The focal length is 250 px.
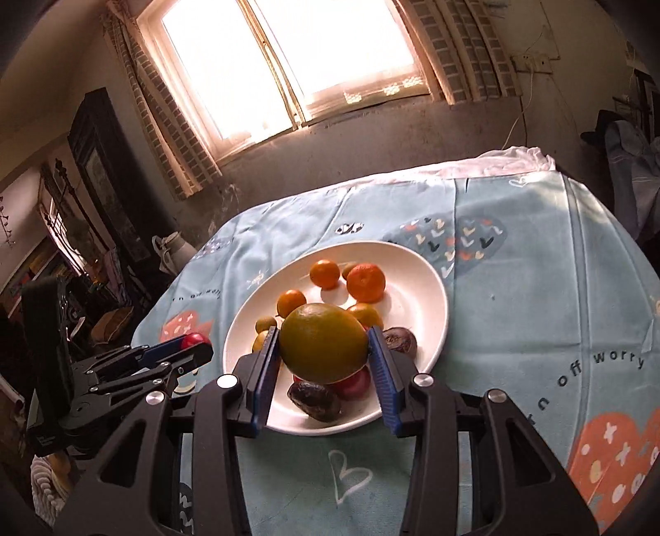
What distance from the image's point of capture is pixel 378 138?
900 mm

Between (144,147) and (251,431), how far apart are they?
5.618 feet

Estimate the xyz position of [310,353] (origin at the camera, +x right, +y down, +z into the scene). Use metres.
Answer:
(-0.007, 0.035, 0.103)

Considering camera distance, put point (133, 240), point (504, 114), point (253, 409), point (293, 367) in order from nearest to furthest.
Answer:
point (253, 409) < point (293, 367) < point (504, 114) < point (133, 240)

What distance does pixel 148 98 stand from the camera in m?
0.766

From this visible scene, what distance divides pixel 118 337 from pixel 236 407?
6.457ft

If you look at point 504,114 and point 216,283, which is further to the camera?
point 504,114

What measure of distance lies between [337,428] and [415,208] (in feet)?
1.157

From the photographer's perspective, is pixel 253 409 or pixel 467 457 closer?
pixel 253 409

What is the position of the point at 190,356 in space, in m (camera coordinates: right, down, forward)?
(-0.107, 0.068, 0.170)

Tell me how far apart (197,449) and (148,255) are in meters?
1.791

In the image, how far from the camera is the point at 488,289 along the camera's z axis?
0.728 ft

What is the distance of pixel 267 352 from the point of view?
9.7 cm

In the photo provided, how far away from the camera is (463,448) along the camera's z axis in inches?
5.20

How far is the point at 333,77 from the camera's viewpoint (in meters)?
0.780

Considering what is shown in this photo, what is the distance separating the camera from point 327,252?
1.178 ft

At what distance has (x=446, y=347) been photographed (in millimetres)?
206

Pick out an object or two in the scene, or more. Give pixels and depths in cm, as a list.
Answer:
- greenish-yellow skin (324, 349): 10.3 cm
